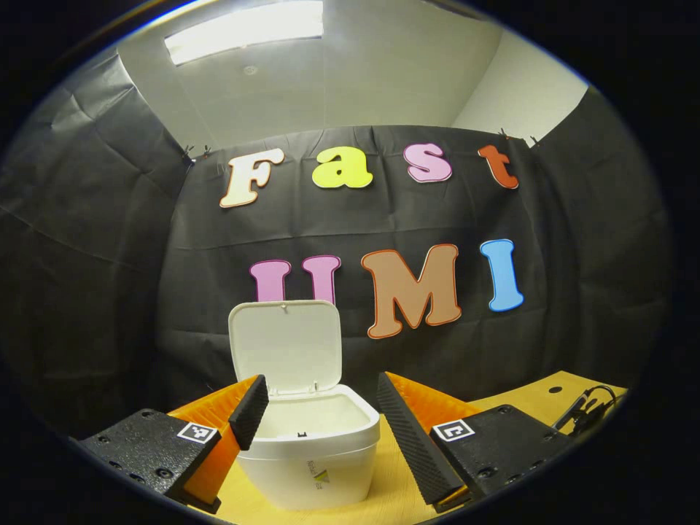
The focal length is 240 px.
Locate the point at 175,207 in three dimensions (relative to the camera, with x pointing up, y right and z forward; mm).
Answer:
(274, -735, 751)

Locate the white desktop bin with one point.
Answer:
(313, 451)

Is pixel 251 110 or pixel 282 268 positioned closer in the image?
pixel 282 268

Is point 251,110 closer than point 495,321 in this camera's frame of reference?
No

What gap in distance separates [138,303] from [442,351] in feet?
3.438

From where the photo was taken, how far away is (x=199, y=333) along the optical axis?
0.658 metres

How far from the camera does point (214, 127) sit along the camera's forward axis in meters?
1.486

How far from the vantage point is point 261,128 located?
1673mm

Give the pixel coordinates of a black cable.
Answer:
(604, 387)

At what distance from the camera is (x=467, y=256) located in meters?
0.716

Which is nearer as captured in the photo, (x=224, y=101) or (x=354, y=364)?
(x=354, y=364)

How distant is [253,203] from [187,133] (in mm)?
1715

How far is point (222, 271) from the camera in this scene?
73.5cm

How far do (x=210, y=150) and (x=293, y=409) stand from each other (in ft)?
4.108

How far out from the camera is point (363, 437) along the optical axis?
205 mm

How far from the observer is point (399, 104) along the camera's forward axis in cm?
156.4

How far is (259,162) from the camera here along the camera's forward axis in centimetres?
84.4

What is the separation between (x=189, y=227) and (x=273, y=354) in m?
0.739

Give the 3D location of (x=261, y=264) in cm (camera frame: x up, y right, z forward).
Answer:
(-0.7, -30.1, 74.5)
